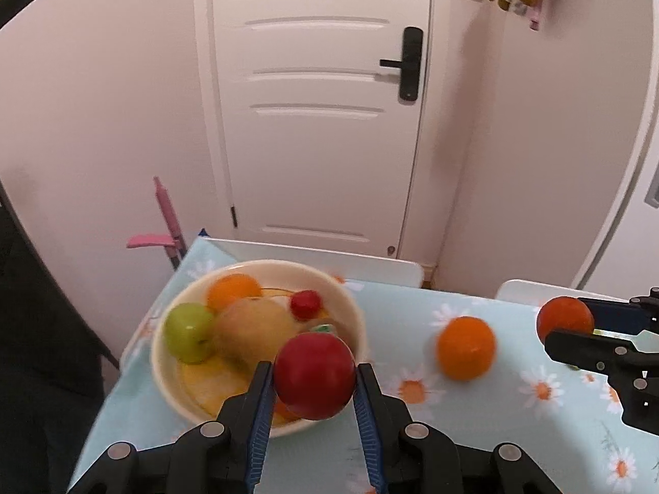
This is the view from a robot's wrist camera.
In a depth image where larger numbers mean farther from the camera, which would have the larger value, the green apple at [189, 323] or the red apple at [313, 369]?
The green apple.
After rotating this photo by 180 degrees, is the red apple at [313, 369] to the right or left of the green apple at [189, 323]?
Left.
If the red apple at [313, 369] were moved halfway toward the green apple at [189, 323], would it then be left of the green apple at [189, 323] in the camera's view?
No.
